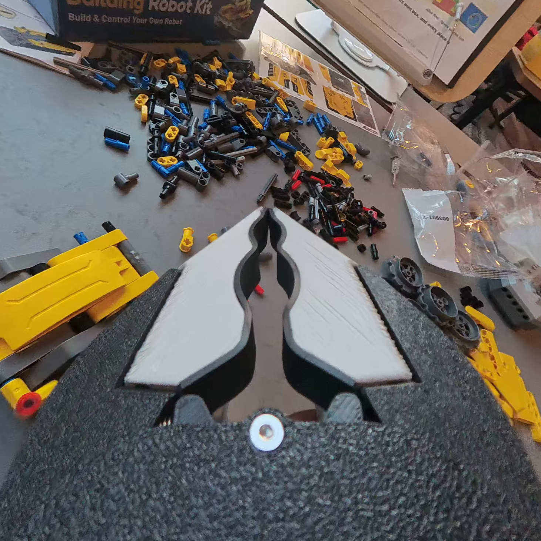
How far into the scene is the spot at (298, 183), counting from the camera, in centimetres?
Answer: It's roughly 27.9 centimetres from the lens.
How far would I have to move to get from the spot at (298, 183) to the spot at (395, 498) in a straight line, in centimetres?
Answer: Around 25.9 centimetres.
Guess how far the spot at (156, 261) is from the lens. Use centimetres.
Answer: Depth: 18.9 centimetres.
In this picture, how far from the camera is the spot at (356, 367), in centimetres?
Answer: I'd estimate 7.0 centimetres.
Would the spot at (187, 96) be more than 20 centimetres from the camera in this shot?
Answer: Yes.
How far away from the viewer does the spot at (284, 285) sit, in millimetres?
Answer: It's about 114 millimetres away.
